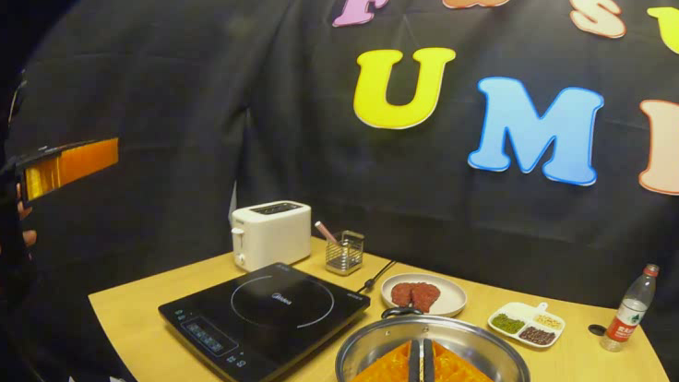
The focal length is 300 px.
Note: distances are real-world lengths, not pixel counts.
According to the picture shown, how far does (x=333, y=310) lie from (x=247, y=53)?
136.1cm

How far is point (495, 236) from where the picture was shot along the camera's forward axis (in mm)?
733

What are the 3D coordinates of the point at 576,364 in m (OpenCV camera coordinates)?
(0.419, 0.370, 0.328)

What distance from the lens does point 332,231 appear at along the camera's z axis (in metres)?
1.063

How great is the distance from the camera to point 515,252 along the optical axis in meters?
0.699

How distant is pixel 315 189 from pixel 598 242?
3.122 feet

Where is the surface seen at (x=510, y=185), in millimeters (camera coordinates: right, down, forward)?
(458, -24, 706)

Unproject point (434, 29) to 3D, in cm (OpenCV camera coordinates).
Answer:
(26.4, -61.9, 81.9)

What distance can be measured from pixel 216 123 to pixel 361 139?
811 millimetres

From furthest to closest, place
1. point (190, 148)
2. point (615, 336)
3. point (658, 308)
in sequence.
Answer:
point (190, 148) → point (658, 308) → point (615, 336)

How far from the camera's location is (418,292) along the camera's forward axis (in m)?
0.648

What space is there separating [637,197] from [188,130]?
171.7 centimetres

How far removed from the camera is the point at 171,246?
1.120 m

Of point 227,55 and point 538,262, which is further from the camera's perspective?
point 227,55

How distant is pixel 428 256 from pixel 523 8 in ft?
3.209

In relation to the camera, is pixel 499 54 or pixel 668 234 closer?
pixel 668 234

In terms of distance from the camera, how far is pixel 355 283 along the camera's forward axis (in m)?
0.740

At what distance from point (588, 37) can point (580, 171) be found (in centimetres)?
49.2

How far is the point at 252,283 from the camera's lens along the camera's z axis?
0.591 meters

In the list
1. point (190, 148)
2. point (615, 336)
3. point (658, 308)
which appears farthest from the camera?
point (190, 148)

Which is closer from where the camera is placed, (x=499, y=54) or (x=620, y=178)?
(x=620, y=178)

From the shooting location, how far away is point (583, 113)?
0.569 meters

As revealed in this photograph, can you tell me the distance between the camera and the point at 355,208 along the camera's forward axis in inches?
39.36
